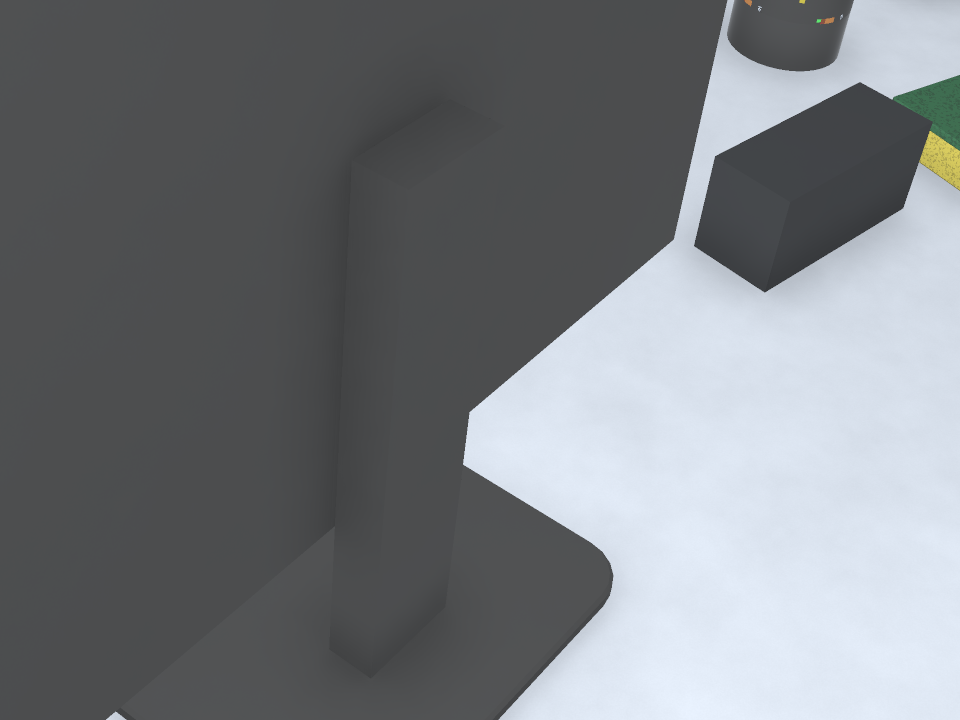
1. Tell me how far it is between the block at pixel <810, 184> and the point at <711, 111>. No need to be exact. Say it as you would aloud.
twenty centimetres
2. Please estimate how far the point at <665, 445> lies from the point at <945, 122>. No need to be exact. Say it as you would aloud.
thirty-eight centimetres
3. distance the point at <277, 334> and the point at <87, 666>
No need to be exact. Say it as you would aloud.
thirteen centimetres
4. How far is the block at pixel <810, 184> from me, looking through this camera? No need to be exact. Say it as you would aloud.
ninety-one centimetres
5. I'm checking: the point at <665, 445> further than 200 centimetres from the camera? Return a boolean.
false
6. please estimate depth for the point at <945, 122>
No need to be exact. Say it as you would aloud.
one hundred five centimetres
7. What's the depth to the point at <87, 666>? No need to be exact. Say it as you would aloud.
fifty-three centimetres
